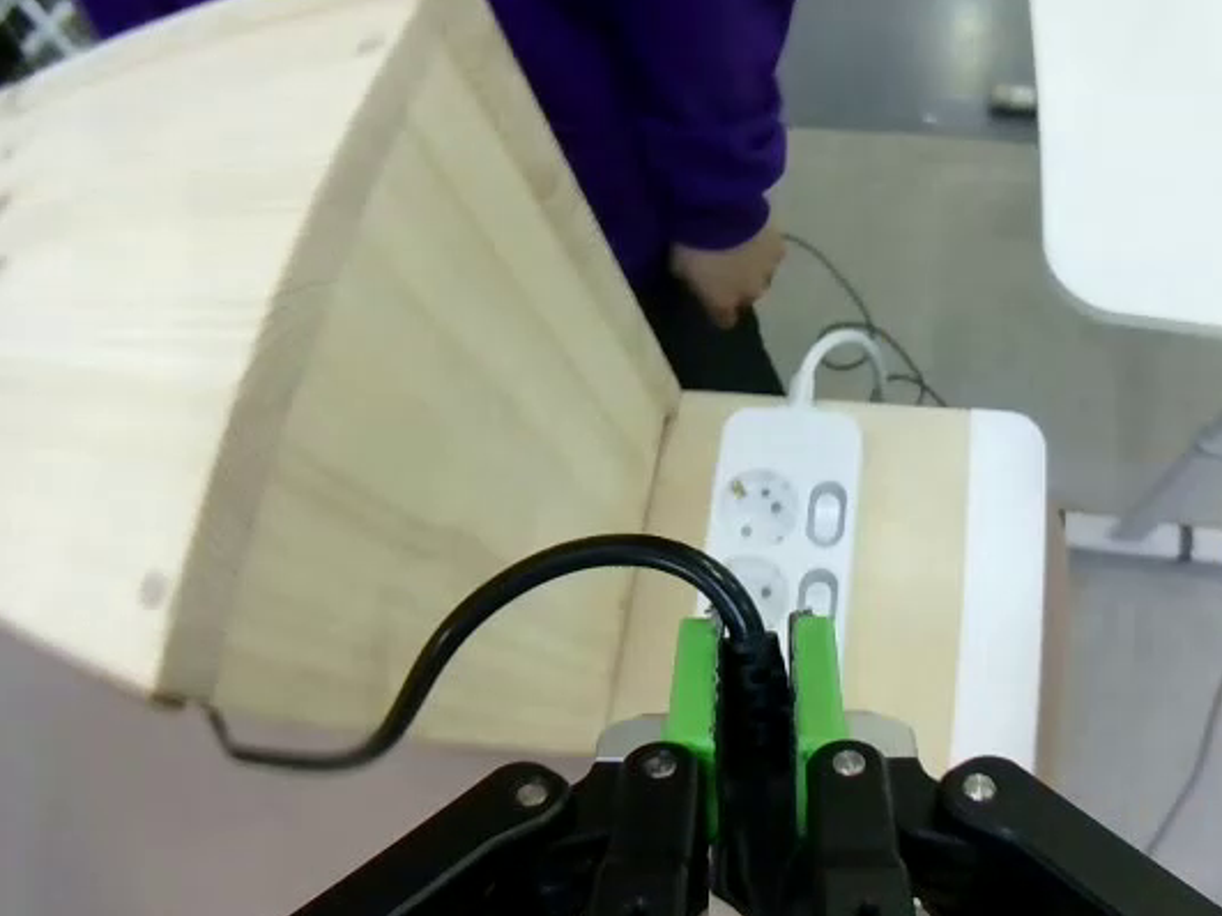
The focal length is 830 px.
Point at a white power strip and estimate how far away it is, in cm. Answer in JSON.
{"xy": [788, 477], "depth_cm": 39.2}
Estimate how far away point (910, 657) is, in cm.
38.9
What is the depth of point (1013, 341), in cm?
143.5
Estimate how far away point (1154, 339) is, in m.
1.400
